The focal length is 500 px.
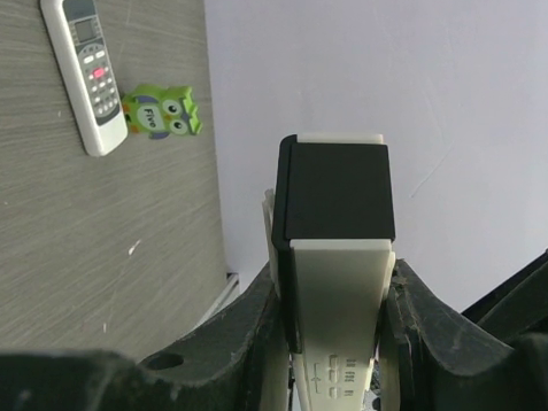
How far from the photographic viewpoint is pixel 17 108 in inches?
14.97

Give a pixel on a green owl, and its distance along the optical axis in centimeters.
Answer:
(161, 111), 51.2 centimeters

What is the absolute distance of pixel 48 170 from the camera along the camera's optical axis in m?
0.412

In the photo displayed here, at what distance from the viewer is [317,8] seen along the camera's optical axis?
759 mm

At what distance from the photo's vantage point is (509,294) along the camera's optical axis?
0.744 feet

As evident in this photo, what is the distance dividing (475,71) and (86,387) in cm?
79.9

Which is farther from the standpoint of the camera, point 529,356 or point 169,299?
point 169,299

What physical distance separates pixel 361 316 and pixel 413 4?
72.9 centimetres

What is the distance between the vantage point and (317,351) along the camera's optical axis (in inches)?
4.83

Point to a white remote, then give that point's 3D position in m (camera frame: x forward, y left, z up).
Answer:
(83, 72), at (0.428, 0.151, 0.108)

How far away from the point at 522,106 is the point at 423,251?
0.284 metres

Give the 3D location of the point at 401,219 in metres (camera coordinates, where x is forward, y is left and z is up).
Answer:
(0.804, -0.213, -0.024)

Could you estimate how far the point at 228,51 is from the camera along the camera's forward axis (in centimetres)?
79.6

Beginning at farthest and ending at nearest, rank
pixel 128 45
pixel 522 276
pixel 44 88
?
pixel 128 45 → pixel 44 88 → pixel 522 276

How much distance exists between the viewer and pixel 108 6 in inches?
19.55

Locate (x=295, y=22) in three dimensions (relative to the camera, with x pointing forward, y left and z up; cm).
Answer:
(77.0, -3.6, 28.4)

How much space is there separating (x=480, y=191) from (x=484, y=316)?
0.595 meters

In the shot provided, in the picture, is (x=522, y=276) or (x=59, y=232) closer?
(x=522, y=276)

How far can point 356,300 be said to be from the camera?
4.09 inches
